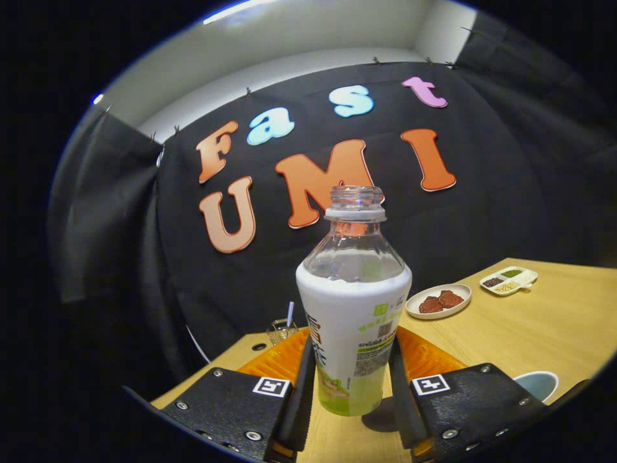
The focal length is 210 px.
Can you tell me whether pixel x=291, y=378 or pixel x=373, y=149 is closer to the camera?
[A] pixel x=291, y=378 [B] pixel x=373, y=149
A
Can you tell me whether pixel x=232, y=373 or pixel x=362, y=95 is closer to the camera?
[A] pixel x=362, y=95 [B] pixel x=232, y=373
B
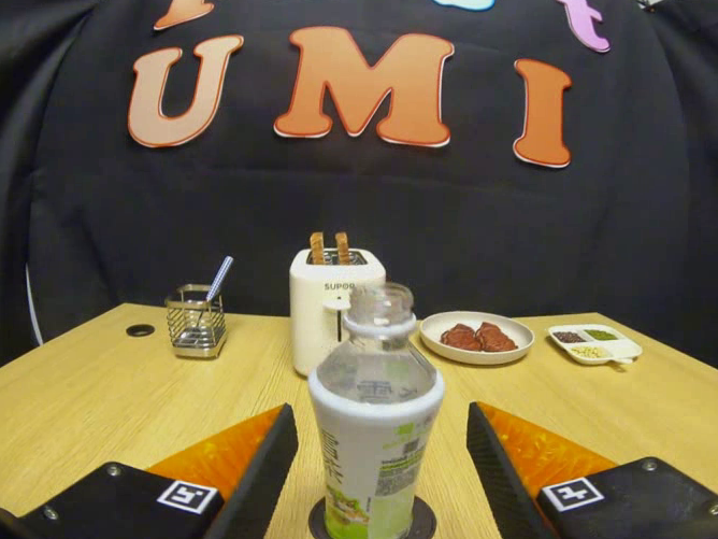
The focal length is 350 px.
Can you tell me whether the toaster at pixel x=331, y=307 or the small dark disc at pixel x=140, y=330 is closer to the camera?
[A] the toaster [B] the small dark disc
A
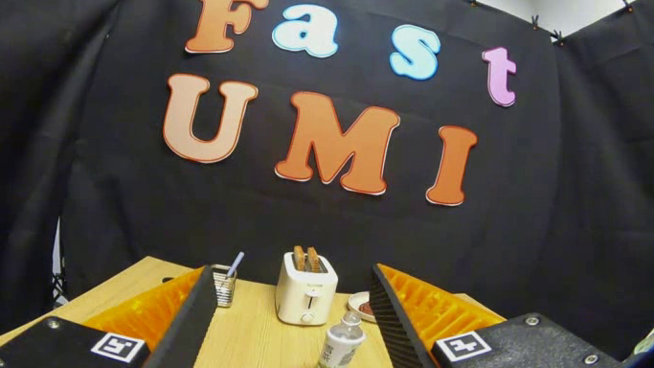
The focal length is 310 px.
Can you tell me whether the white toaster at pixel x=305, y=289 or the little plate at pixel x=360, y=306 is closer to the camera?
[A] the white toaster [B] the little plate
A
